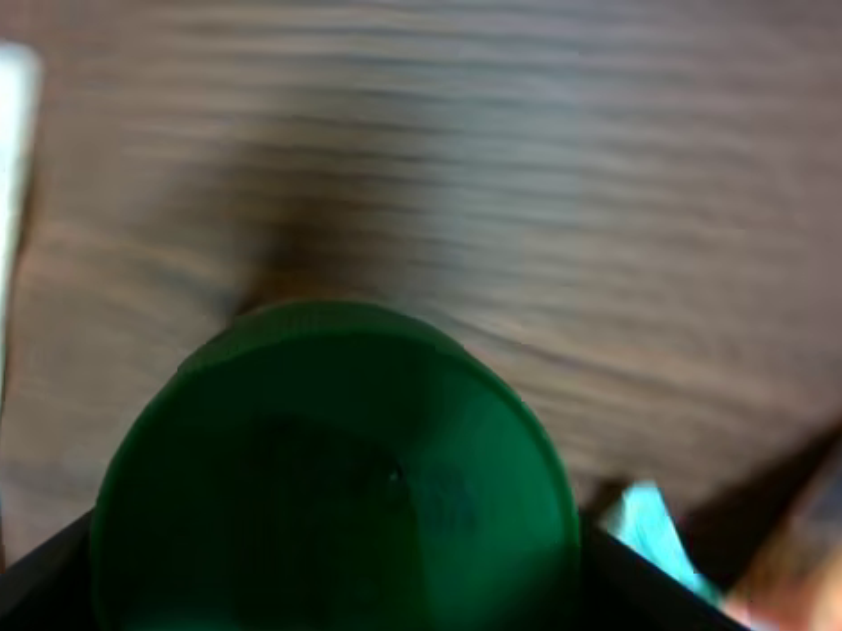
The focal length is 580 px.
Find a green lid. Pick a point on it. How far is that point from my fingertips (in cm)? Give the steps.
Where the fingertips would meet: pixel (342, 533), depth ≈ 9.5 cm
Green lid: pixel (335, 508), depth ≈ 6.9 cm
Ahead = object depth − fingertip depth = 6.9 − 9.5 = -2.6 cm
Right of the fingertips ≈ -0.1 cm
Down from the fingertips ≈ -1.2 cm
Total distance = √(ahead² + right² + down²) = √((-2.6)² + (-0.1)² + (-1.2)²) = 2.9 cm
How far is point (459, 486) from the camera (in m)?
0.070
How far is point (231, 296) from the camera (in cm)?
15.8
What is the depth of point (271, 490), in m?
0.069
